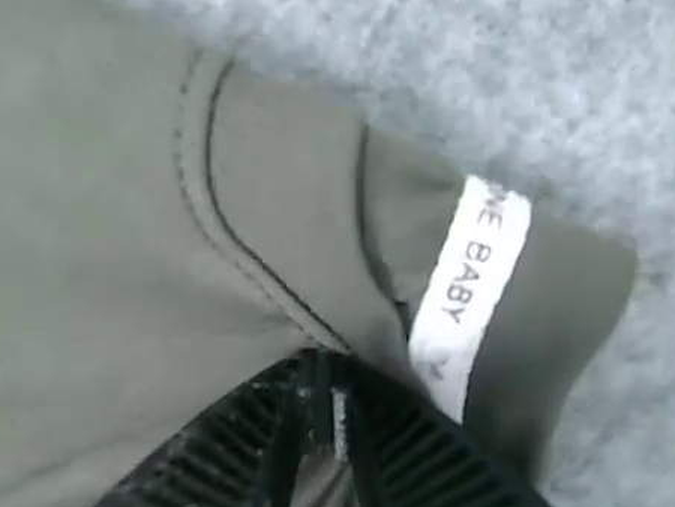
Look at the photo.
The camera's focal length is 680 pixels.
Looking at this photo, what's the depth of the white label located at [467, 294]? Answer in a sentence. Its depth is about 112 mm.
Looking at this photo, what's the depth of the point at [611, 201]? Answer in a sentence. The camera is 108 mm from the point at [611, 201].
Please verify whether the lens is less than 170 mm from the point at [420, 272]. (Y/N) Y.
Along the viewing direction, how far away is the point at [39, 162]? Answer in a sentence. I'd estimate 107 mm.
